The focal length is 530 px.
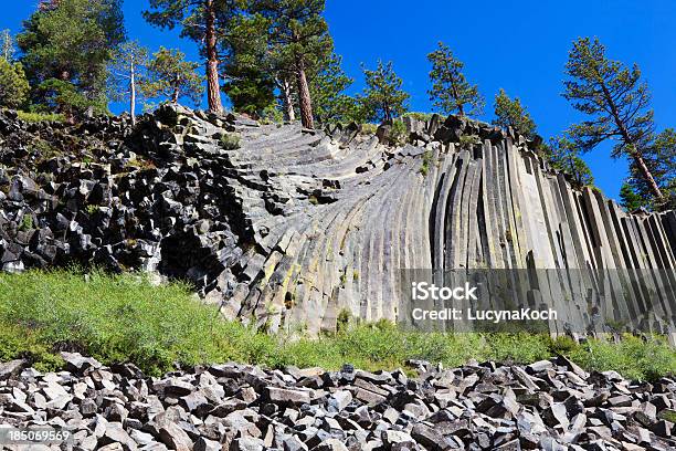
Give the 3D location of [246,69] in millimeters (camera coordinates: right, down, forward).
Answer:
(-4900, -8405, 28688)

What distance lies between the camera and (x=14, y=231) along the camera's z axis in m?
13.6

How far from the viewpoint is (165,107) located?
18000 millimetres

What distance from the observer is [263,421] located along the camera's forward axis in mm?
5453

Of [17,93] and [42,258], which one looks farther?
[17,93]

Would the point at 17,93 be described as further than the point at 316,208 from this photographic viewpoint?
Yes

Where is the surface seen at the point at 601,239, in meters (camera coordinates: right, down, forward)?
(9.42, 0.49, 19.08)

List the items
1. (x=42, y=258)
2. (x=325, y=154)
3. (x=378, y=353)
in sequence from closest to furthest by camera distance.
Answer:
(x=378, y=353), (x=42, y=258), (x=325, y=154)

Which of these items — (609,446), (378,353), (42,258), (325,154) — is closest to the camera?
(609,446)

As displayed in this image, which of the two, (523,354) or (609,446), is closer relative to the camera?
(609,446)

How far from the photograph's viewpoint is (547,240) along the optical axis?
16.5 metres

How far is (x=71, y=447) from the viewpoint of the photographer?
173 inches

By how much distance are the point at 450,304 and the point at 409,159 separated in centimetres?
738

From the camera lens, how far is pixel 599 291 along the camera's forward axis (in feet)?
54.7

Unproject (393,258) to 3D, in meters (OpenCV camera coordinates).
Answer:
(1.47, 0.86, 14.10)

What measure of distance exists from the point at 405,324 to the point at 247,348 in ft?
15.8

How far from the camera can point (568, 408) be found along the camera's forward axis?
6.72 meters

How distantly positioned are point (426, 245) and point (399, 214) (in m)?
1.34

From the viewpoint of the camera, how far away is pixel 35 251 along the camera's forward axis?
13336 millimetres

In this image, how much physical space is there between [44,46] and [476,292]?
3119 centimetres

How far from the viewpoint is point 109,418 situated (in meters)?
5.18

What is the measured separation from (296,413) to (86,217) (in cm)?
1068

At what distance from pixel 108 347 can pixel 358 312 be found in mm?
6196
